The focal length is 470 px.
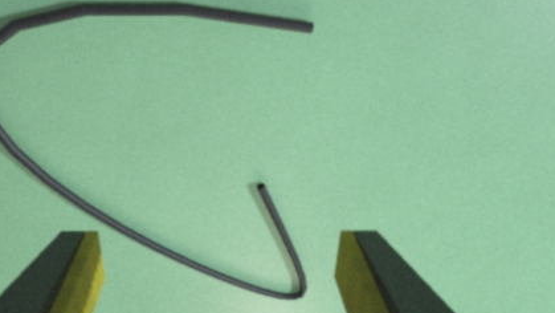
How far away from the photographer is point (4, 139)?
16.3 centimetres

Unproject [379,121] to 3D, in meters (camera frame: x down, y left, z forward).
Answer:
(-0.014, -0.042, 0.200)

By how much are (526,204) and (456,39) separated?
11.5cm

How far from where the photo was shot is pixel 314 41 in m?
0.172

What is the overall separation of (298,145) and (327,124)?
15 mm

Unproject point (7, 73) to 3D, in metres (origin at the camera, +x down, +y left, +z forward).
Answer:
(-0.029, 0.093, 0.153)

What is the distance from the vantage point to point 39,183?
0.182 metres

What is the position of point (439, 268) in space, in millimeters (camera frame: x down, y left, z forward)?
(64, -91, 273)

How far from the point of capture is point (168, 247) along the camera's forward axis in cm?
21.9

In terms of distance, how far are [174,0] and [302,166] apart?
8.9 centimetres

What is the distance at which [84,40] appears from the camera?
0.153 meters

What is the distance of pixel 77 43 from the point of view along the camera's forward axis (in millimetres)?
153

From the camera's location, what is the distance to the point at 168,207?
204mm

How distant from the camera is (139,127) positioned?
177 millimetres

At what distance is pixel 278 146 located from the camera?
0.646ft
